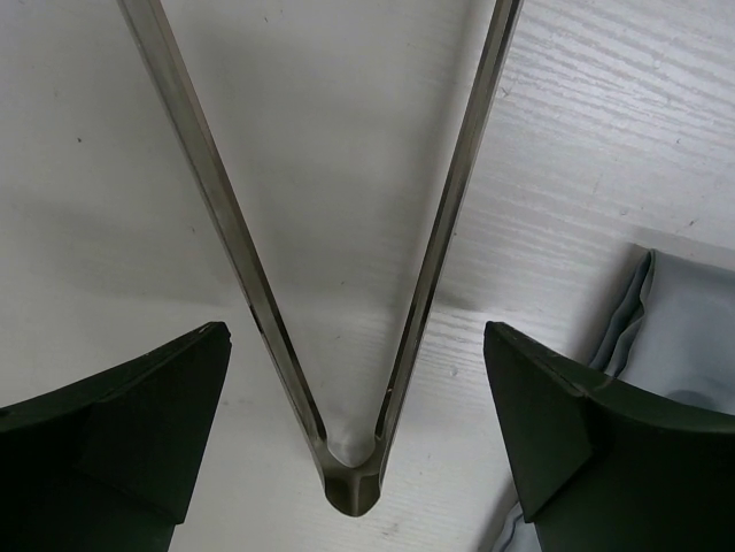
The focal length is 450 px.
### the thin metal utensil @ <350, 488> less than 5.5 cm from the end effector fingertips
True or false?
False

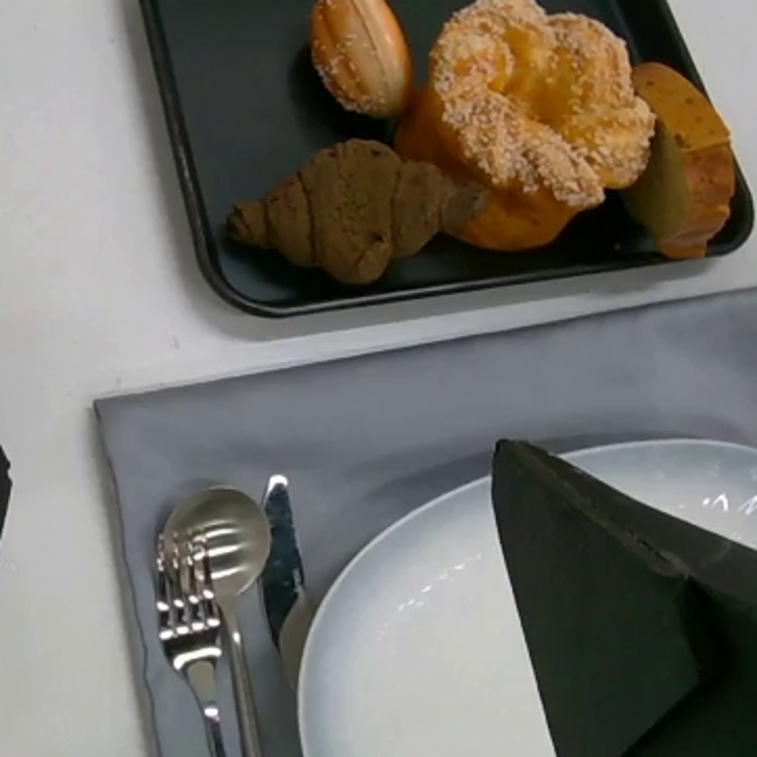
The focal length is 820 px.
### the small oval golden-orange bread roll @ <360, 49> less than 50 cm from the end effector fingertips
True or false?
True

